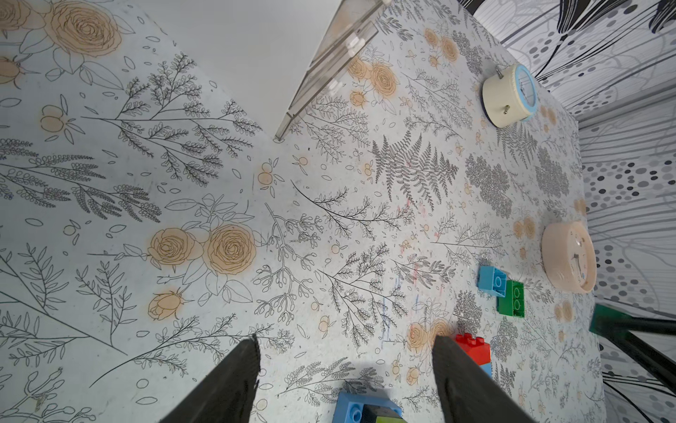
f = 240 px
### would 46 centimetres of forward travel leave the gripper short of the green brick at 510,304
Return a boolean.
false

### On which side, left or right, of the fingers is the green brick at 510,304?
Going by the photo, right.

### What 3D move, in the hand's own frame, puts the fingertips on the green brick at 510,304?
It's 24.2 centimetres to the right, 17.5 centimetres down and 18.6 centimetres forward.

